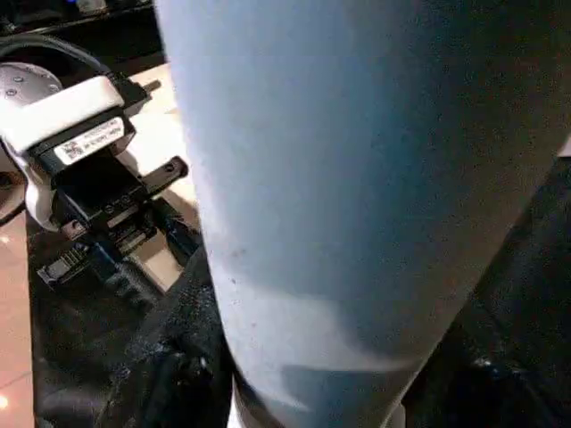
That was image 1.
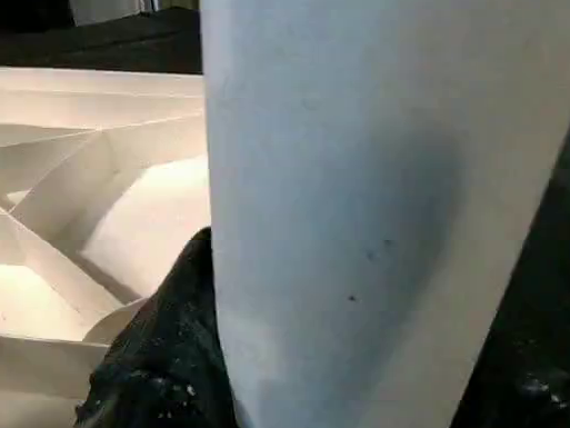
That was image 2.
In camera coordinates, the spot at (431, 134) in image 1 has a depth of 4 centimetres.
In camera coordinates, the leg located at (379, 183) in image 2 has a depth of 5 centimetres.
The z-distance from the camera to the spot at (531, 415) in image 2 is 6 centimetres.
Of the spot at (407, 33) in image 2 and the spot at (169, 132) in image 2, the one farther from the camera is the spot at (169, 132) in image 2.
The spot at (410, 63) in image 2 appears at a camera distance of 4 centimetres.
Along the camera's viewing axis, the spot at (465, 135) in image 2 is 4 centimetres out.
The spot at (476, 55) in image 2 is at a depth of 4 centimetres.
